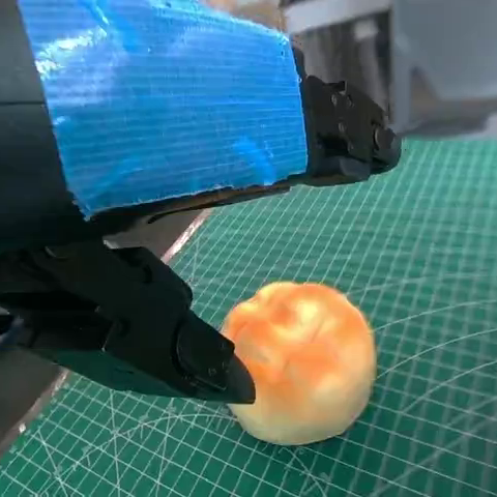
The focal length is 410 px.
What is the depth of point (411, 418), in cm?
18.2
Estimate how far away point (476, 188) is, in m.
0.283
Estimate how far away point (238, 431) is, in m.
0.198
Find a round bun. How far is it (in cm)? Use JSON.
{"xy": [297, 360], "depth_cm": 16.4}
